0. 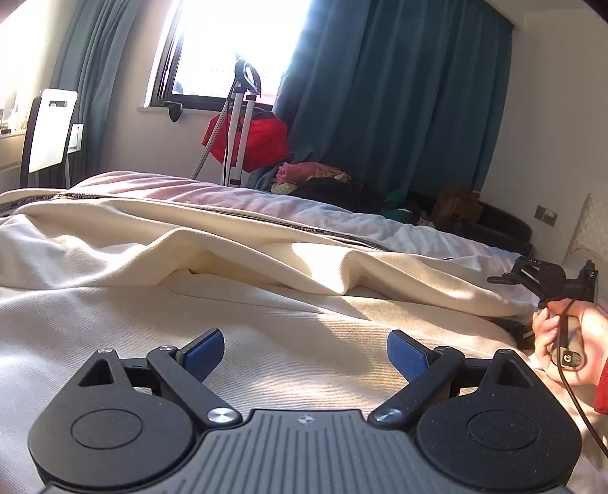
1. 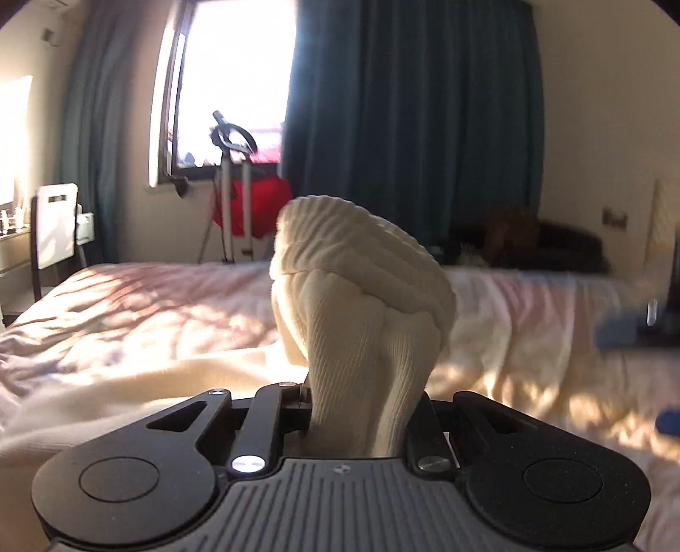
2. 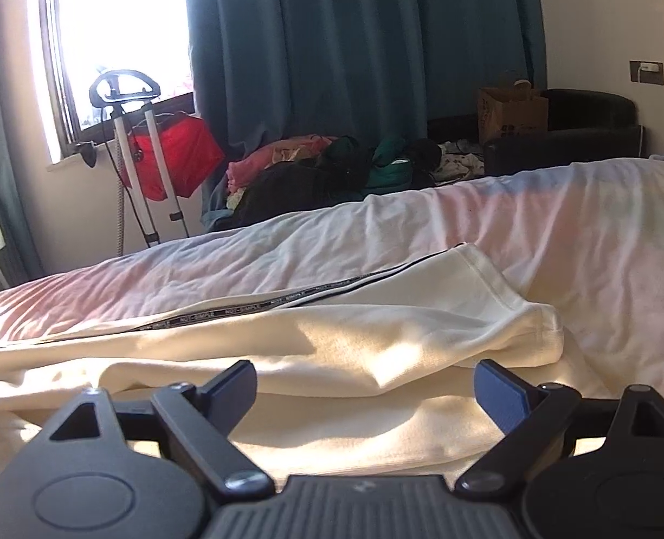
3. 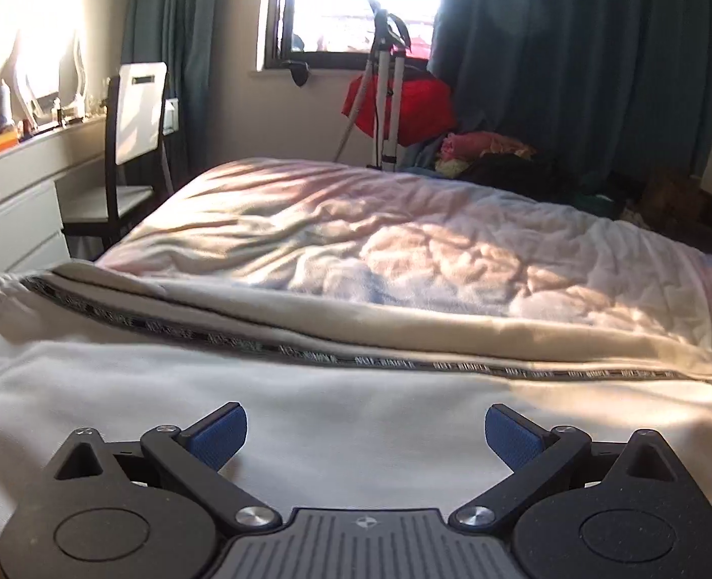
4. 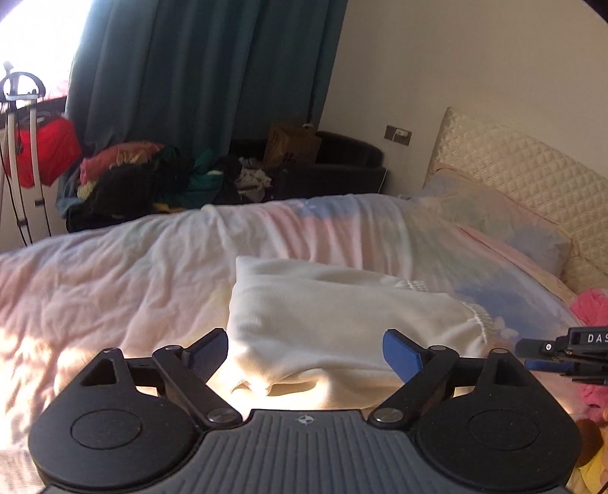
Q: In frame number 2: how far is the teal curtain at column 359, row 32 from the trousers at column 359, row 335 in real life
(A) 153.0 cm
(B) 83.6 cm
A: (A)
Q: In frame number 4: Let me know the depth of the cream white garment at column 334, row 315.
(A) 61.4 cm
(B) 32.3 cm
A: (B)
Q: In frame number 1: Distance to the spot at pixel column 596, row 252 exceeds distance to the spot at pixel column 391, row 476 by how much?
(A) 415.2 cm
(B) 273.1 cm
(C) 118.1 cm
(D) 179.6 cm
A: (C)
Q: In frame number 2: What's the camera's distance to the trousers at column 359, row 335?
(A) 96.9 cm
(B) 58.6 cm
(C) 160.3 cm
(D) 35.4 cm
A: (D)
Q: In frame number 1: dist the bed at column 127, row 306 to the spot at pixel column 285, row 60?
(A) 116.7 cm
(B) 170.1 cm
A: (B)
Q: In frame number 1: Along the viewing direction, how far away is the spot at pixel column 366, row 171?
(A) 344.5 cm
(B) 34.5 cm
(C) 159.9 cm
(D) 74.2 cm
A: (C)
